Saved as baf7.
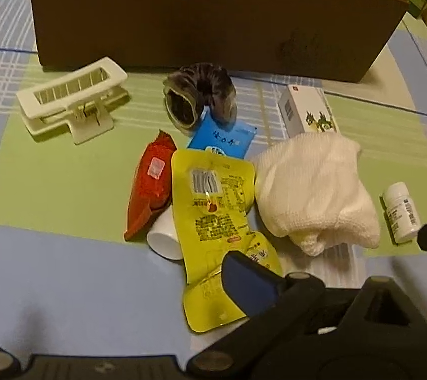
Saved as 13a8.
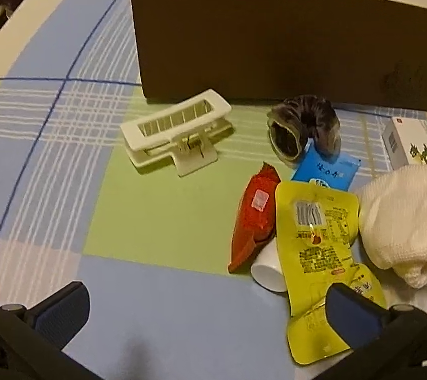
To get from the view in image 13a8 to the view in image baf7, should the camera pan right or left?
right

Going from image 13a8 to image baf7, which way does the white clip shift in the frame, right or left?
left

